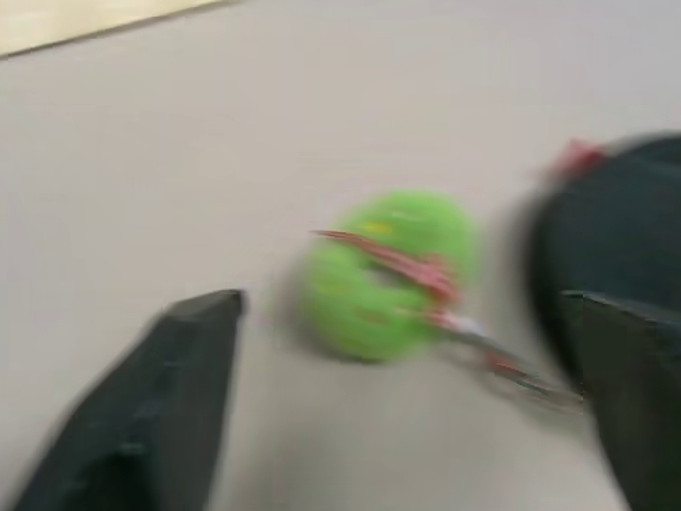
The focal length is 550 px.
From this vantage point, how far off is point <464, 311>?
20.6 centimetres, roughly.
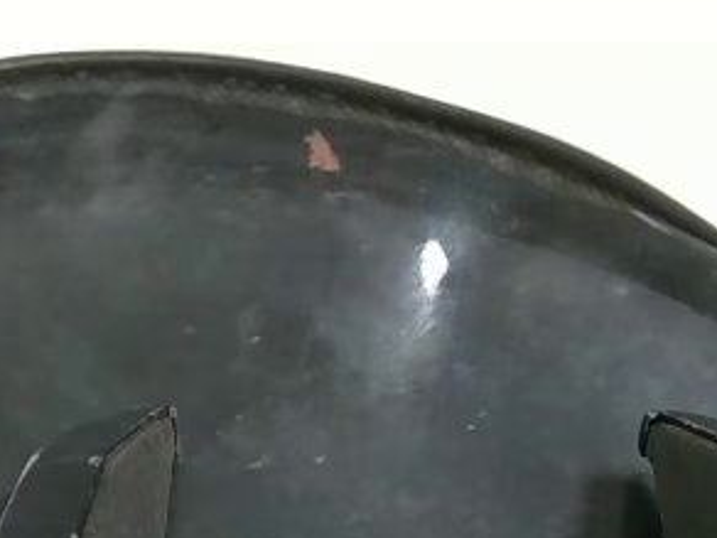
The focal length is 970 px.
From this vantage point, how far off is point <332, 42>?
16.9 centimetres, roughly.
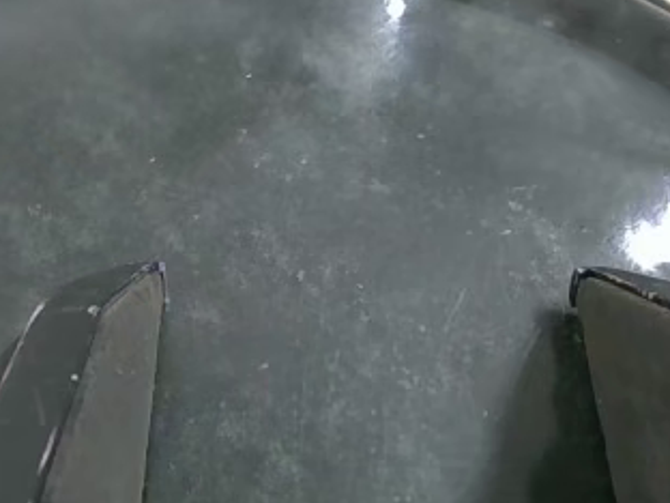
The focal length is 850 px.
From this vantage point, how far off is point <608, 467>?
10.2 centimetres, roughly.
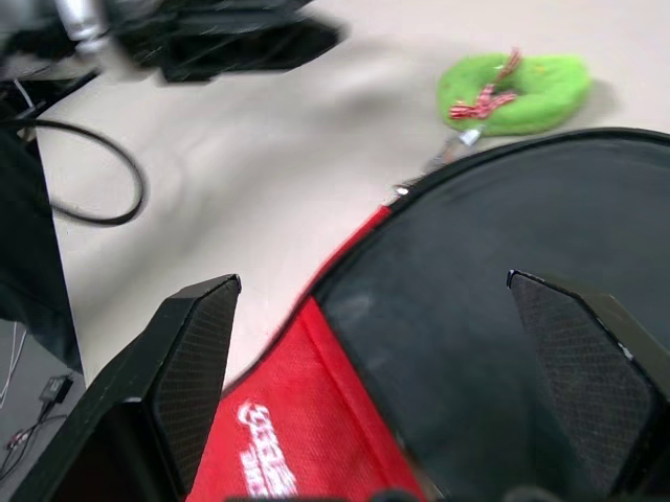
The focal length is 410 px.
From this vantage point, how far off is point <181, 459>?
6.8 centimetres, roughly.
